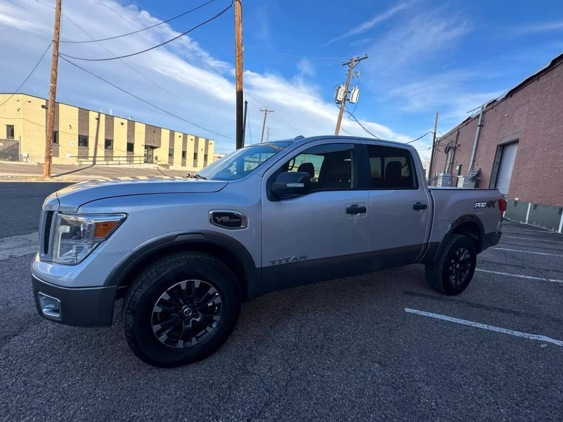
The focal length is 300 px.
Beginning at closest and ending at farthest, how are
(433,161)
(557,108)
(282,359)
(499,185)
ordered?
(282,359), (557,108), (499,185), (433,161)

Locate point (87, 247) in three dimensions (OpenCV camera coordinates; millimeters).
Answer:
(-1373, 259, 2066)

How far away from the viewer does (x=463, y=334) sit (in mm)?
3204

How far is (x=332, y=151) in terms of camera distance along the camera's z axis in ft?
10.9

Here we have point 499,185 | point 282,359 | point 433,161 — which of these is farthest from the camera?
point 433,161

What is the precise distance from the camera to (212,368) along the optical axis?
2.42m

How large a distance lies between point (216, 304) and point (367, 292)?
2456mm

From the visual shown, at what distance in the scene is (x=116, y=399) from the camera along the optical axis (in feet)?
6.65

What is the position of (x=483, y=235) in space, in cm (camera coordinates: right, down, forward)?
(299, 37, 457)

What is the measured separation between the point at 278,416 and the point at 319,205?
5.74 feet

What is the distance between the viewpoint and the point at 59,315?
2087 millimetres

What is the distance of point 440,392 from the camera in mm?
2307

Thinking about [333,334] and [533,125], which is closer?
[333,334]

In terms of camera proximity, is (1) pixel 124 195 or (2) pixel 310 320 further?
(2) pixel 310 320

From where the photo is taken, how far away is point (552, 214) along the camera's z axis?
1273cm

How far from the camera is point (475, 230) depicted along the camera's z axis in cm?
458

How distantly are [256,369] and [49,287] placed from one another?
5.48 feet

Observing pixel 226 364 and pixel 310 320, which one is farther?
pixel 310 320

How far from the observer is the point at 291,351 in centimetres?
271

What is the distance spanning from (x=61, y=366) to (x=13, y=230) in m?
5.96

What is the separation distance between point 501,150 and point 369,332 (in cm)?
2122

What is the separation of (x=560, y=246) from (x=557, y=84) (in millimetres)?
9144

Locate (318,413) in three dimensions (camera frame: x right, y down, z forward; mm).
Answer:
(247, 1359, 2037)
